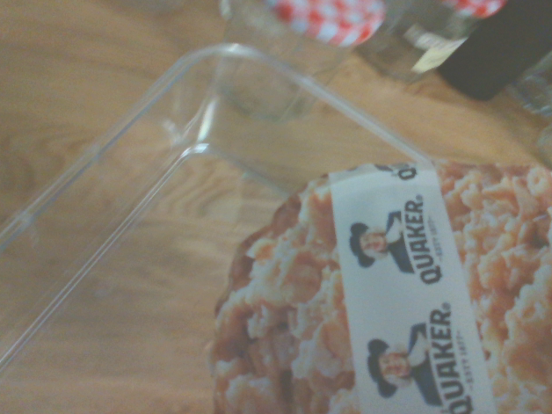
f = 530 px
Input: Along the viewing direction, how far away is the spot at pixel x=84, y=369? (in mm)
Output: The camera is 244 millimeters from the spot at pixel x=84, y=369.
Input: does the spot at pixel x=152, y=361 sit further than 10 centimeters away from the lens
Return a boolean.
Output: True
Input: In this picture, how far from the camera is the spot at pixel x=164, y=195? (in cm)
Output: 31 centimeters.
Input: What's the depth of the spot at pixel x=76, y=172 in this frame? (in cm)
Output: The spot at pixel x=76, y=172 sits about 27 centimeters away.
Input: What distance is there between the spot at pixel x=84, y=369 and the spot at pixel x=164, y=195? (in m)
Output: Around 0.11 meters.
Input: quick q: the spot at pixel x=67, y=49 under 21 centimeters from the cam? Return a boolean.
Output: False
